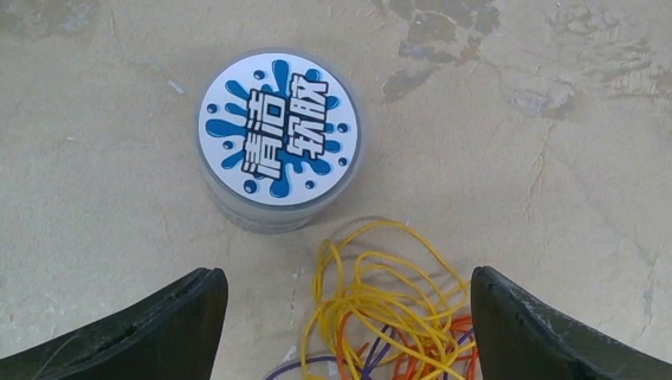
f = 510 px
distance from camera to the point at (83, 197) ... 0.240 m
the point at (366, 281) to the point at (207, 329) dist ... 0.132 m
the point at (366, 281) range from camera ... 0.255 m
the point at (501, 238) range from camera ... 0.272 m
closer: the point at (477, 118) or the point at (356, 375) ... the point at (356, 375)
camera range to the point at (207, 329) ... 0.133 m
spatial distance the point at (501, 238) to the point at (208, 36) ... 0.187 m
3D dist the point at (356, 375) to the point at (477, 118) ... 0.152 m
